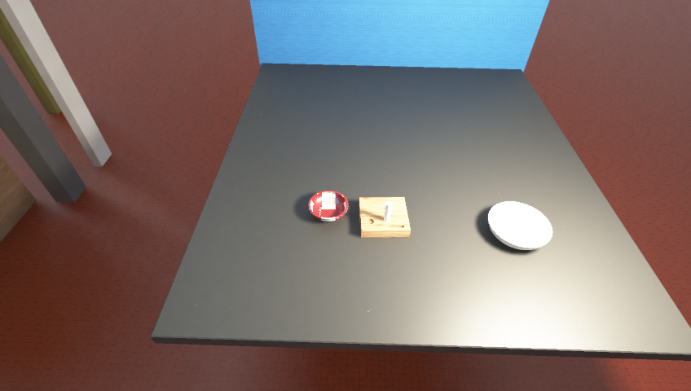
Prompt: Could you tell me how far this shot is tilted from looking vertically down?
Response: 45°

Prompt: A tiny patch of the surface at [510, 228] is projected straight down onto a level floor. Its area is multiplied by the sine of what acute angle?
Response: 90°

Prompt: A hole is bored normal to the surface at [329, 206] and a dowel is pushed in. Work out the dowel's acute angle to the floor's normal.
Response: 2°

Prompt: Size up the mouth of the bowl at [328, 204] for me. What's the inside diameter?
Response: 8.7 centimeters

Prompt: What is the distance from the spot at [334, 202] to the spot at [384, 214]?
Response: 13.1 centimeters

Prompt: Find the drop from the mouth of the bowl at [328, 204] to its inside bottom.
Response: 2.2 centimeters

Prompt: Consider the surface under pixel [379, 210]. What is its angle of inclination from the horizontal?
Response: 0°

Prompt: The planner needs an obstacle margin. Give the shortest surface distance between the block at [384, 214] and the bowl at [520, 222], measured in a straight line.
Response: 17.8 centimeters

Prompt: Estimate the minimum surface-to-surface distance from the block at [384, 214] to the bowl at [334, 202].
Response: 2.7 centimeters

